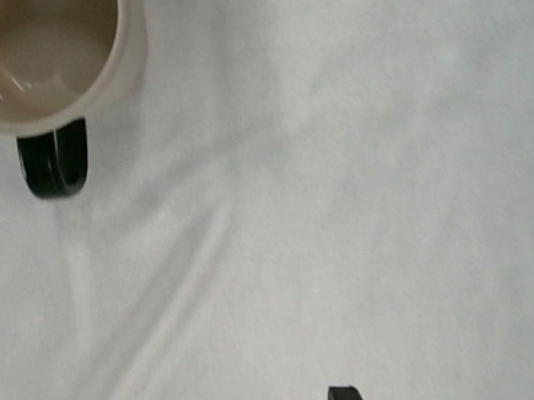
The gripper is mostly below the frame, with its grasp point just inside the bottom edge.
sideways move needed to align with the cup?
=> 0.081 m to the left.
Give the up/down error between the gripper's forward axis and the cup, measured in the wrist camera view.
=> 0.130 m up.
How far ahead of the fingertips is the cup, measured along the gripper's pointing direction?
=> 0.137 m.
